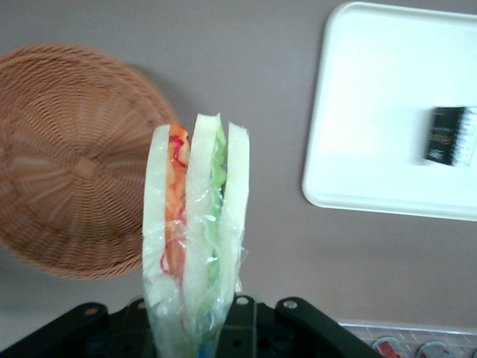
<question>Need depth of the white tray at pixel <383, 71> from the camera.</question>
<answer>around 38.0cm</answer>
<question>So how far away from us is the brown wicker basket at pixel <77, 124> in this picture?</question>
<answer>around 37.8cm</answer>
